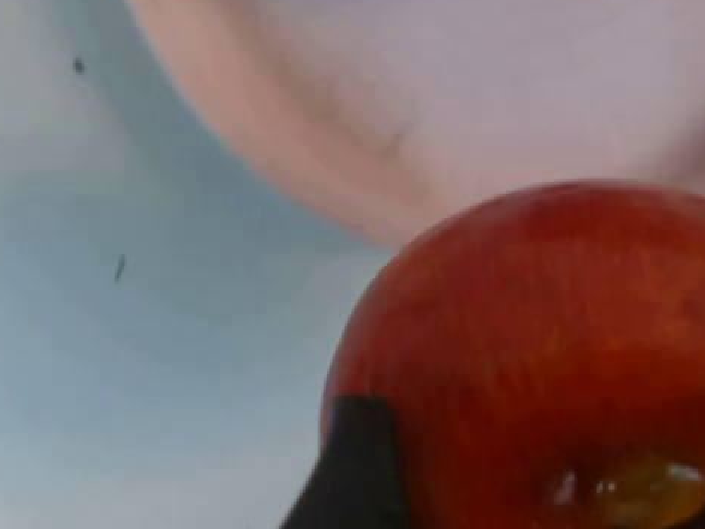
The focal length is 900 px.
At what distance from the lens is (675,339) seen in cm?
9.9

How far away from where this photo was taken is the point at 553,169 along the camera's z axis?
22.4cm

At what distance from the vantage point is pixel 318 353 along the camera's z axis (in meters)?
0.247

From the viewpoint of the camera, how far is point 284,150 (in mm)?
222

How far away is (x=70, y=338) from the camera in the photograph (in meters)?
0.254

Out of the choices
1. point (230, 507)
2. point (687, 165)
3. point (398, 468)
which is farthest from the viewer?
point (230, 507)

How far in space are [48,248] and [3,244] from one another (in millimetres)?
13

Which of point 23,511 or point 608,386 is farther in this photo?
point 23,511

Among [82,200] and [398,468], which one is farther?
[82,200]

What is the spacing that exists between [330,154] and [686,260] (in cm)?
13.3

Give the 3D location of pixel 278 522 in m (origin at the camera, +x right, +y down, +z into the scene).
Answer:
(-0.021, 0.075, 0.261)

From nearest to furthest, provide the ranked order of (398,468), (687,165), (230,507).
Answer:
(398,468), (687,165), (230,507)

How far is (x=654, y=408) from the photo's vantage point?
98mm

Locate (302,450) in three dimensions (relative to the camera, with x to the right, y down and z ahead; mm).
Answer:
(-14, 52, 254)

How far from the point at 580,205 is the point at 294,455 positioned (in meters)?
0.161

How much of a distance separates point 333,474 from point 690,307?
0.043m

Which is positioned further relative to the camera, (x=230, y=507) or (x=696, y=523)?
(x=230, y=507)

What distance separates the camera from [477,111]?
0.224 m

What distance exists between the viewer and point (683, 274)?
10.2cm

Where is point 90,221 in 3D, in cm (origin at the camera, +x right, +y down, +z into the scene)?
(-7.1, -1.2, 24.5)

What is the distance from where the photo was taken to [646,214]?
109 millimetres

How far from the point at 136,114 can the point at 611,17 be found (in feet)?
0.390

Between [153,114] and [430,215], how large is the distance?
7.7 centimetres
